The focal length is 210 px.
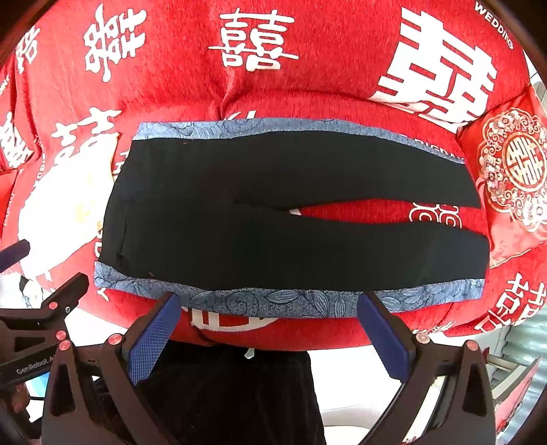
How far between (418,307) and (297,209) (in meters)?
0.26

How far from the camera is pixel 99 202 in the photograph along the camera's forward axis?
31.7 cm

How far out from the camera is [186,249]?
293mm

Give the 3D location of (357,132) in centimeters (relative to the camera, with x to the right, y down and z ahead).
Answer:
(16.7, -18.9, 34.2)

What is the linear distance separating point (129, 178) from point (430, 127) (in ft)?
2.29

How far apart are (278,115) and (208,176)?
19.0 cm

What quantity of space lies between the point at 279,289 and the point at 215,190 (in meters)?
0.18

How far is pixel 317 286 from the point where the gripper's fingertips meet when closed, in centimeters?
16.4

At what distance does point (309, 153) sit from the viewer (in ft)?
1.09

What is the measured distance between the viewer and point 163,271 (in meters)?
0.29

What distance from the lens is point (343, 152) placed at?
1.081ft

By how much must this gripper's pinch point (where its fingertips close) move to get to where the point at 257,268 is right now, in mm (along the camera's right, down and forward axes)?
(-18, 12, 155)

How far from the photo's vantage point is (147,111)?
1.281 feet

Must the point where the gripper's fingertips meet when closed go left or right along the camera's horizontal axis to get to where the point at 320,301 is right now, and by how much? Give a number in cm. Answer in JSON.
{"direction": "right", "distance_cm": 6.8}

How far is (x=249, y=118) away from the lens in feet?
1.26

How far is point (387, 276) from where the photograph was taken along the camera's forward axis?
0.897ft

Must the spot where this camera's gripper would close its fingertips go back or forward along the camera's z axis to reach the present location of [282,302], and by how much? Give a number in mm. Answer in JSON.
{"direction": "forward", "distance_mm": 149}

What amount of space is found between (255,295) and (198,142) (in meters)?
0.29

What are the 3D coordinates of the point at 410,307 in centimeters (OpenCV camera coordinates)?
(22.7, 12.0, 27.0)

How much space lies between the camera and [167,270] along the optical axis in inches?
11.27

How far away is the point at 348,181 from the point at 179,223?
0.893 ft

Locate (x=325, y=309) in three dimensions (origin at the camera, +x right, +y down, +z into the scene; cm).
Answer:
(7.8, 10.7, 27.5)
